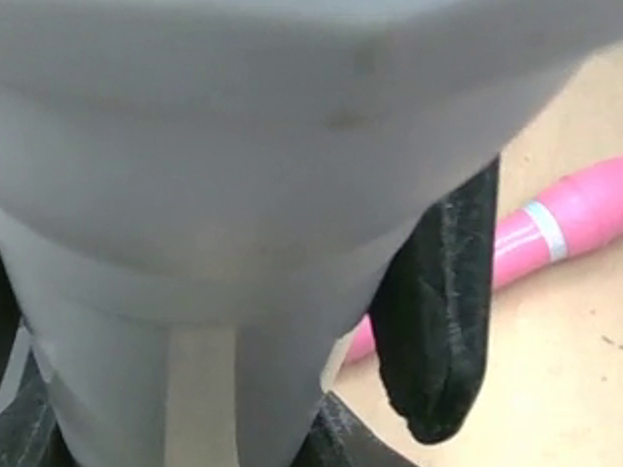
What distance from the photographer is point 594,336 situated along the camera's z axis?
1.660ft

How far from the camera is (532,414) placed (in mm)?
485

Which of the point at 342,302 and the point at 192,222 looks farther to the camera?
the point at 342,302

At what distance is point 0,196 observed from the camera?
58 millimetres

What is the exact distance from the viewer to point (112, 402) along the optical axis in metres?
0.09

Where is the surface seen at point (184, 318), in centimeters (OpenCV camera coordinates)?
(-1.0, 0.7, 7.0)

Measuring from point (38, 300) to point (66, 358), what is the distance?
0.01 meters

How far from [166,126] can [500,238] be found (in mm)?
477

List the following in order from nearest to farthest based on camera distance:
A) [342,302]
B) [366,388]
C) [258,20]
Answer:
[258,20] → [342,302] → [366,388]

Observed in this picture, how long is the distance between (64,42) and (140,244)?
1.9cm

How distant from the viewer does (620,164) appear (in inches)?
20.48

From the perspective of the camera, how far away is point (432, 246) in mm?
88

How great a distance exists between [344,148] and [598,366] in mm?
476

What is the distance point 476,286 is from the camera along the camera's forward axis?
89 mm

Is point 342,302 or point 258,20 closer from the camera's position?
point 258,20

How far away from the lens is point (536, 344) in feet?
1.67

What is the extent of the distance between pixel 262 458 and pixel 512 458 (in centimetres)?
39.7

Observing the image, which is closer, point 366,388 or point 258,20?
point 258,20

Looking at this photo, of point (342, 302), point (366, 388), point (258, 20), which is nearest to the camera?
point (258, 20)

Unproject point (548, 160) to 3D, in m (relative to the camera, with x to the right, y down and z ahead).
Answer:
(0.147, -0.045, 0.578)

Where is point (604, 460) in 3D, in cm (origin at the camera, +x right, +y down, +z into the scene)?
(15.0, 11.8, 46.6)

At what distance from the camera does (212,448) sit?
3.74 inches

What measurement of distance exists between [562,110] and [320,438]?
0.53 m
